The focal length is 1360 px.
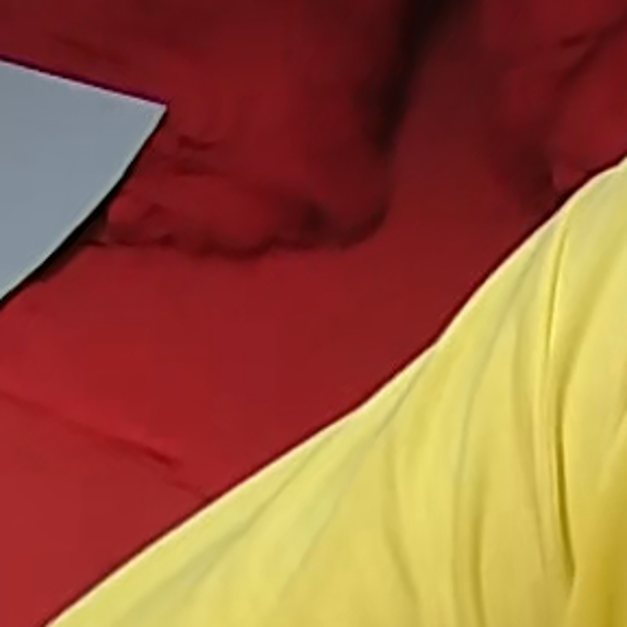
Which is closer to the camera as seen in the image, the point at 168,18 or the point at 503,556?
the point at 503,556

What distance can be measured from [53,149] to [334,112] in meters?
0.180

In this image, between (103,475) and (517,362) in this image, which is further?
(103,475)

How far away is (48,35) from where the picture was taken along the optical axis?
86.1cm

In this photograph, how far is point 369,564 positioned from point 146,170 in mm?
557

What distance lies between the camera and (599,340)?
9.15 inches

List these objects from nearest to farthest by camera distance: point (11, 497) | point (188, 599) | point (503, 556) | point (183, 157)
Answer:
point (503, 556)
point (188, 599)
point (11, 497)
point (183, 157)

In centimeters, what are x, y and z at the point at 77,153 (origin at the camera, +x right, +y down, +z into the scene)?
(-15.1, -10.3, 86.4)

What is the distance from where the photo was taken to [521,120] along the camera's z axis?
0.807m

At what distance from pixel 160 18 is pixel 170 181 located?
12.5cm

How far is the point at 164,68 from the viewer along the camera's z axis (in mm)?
829

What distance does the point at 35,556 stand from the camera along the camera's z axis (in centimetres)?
59.2

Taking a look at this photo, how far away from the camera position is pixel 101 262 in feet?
2.511

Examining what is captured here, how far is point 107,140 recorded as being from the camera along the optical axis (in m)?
0.857

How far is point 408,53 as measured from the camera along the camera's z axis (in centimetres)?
85.0

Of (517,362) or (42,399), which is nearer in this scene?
(517,362)

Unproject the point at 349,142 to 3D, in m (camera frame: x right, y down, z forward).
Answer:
(0.022, -0.105, 0.841)

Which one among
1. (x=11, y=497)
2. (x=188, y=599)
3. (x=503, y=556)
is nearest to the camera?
(x=503, y=556)

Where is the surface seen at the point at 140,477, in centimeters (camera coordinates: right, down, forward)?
(-8.0, 7.6, 62.9)

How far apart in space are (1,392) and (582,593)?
471mm

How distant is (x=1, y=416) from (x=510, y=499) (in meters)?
0.447

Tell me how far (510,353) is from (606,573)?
42 mm

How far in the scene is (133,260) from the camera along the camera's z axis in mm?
779
